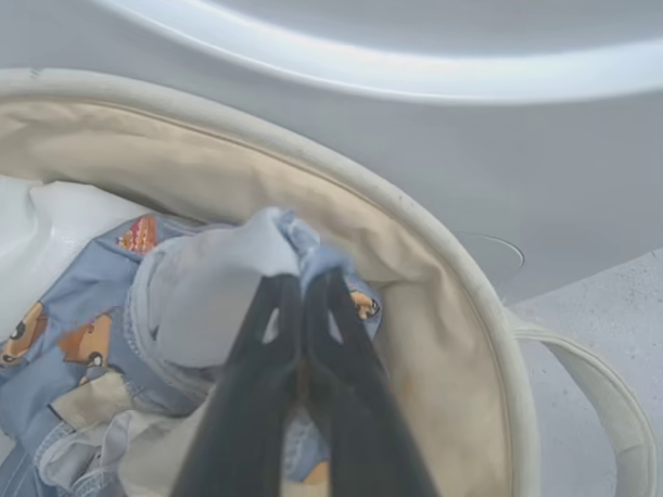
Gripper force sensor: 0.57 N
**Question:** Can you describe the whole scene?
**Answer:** A cream, fabric-lined basket with a loop handle holds crumpled clothes, including light blue fabric with cartoon-like prints. A dark two-fingered gripper is pinching some of the fabric. Next to the basket is a smooth grey surface with a shiny curved rim, and a pale speckled surface is visible to the right.

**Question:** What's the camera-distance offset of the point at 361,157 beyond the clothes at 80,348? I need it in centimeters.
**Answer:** around 4.0 centimeters

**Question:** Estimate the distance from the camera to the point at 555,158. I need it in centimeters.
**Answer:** around 28.9 centimeters

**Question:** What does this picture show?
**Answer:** A dark gripper is holding a piece of light blue fabric over a cream cloth basket with clothes in it.

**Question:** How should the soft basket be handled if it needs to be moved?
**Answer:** Lift it by its fabric handle, keeping it level so the contents stay inside.

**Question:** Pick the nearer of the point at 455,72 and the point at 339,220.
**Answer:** the point at 455,72

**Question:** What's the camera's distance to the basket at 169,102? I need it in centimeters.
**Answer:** around 25.1 centimeters

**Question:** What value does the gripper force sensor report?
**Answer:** 0.57 N

